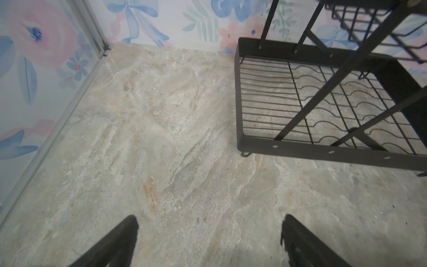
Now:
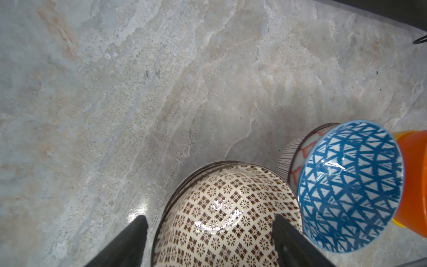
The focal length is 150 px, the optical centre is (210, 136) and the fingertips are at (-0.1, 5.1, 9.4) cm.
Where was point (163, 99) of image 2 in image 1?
[208, 240]
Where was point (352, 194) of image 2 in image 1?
out of view
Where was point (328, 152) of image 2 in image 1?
out of view
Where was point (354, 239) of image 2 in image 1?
out of view
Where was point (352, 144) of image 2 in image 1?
out of view
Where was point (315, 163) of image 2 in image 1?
out of view
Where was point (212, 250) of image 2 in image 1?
out of view
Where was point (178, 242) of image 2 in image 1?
out of view
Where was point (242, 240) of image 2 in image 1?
out of view
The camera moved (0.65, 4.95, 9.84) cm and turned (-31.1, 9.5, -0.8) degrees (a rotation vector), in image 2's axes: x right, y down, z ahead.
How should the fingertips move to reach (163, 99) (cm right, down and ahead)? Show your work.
In image 1: (208, 240)
Lens distortion: small, but non-square pixels can throw off triangulation
Depth ≈ 17.1 cm
Right of the camera ≈ -5.3 cm
Down from the camera ≈ -3.9 cm
From the fingertips = (right, down, depth) - fingertips = (-5.3, -3.9, 17.1) - (-0.1, 5.1, 9.4) = (-5.2, -9.0, 7.7) cm
Between the fingers? no
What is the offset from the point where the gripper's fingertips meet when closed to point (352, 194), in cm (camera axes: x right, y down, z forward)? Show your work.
In image 1: out of view, so can't triangulate
Depth ≈ 17.7 cm
Right of the camera ≈ 16.9 cm
Down from the camera ≈ 6.4 cm
From the fingertips = (right, down, depth) - fingertips = (16.9, 6.4, 17.7) - (-0.1, 5.1, 9.4) = (17.0, 1.3, 8.3) cm
Between the fingers? no
